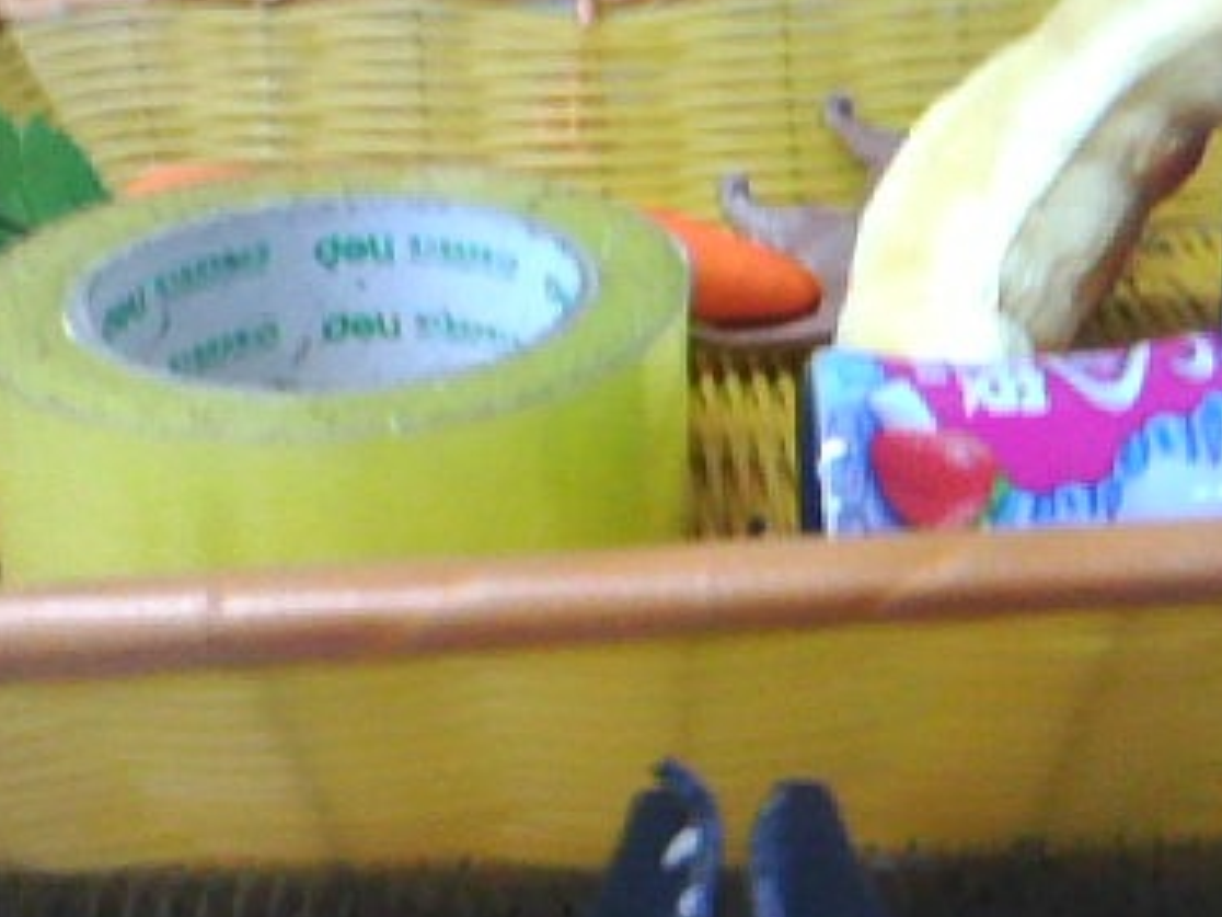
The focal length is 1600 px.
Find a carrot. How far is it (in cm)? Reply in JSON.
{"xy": [747, 284], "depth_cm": 33.8}
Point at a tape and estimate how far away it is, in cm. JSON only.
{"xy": [527, 428], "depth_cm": 21.7}
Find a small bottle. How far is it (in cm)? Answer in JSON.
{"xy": [1200, 422], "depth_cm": 21.9}
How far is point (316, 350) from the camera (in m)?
0.30
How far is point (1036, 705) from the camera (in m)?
0.17
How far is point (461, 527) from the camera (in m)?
0.21
